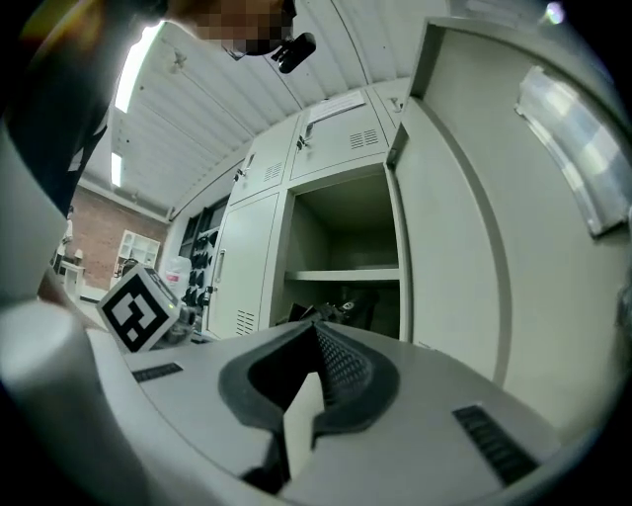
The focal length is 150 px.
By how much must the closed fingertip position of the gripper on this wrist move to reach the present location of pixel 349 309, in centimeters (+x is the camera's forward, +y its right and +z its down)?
(11.6, 5.8, 4.0)

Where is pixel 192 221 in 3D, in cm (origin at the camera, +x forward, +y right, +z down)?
(303.1, -307.9, -70.6)

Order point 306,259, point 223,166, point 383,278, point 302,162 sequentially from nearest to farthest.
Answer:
point 383,278
point 302,162
point 306,259
point 223,166

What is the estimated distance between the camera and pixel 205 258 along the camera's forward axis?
214.9 centimetres

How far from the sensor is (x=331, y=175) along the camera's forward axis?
31.6 centimetres

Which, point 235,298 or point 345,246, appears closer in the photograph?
point 235,298

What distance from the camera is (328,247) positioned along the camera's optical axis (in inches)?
26.04

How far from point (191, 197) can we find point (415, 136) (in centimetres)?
379.4

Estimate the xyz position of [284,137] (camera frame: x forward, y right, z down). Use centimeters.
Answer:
(48.7, -12.2, -43.1)

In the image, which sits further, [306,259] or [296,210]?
[306,259]

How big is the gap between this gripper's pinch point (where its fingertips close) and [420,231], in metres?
0.179

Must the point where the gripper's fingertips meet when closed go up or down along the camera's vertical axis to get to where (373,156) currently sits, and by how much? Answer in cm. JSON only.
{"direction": "up", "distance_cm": 25.3}

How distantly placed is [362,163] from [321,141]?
178 millimetres

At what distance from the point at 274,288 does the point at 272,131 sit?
703 mm

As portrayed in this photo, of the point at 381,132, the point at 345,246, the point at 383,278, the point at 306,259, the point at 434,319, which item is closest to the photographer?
the point at 434,319

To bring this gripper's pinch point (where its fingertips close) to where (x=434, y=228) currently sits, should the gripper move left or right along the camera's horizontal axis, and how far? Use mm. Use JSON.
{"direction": "right", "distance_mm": 141}

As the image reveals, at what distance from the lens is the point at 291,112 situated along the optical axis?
1357mm

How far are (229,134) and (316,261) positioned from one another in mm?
2253

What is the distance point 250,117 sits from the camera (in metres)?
1.369

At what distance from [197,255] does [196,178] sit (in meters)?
1.515

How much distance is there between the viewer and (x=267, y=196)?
405 mm

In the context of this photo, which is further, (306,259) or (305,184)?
(306,259)

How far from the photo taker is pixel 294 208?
403 millimetres

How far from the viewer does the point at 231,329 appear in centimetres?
32.8

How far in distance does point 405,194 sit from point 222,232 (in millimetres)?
549

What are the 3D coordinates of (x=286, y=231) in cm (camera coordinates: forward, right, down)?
(35.0, -7.1, -4.5)

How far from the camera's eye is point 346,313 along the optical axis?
212 mm
